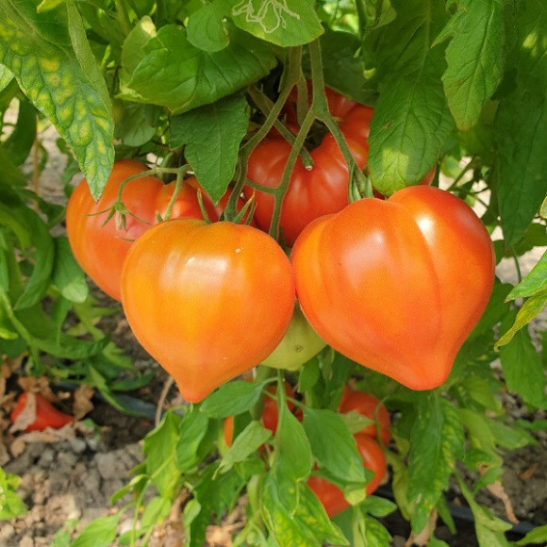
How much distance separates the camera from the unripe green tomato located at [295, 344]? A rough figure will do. 51 centimeters.
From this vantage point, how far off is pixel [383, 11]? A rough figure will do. 46 centimeters.
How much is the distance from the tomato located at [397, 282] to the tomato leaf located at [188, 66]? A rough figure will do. 14 centimeters.
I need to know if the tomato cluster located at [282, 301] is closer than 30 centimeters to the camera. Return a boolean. False
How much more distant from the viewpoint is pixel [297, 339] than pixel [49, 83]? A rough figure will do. 12 centimeters.
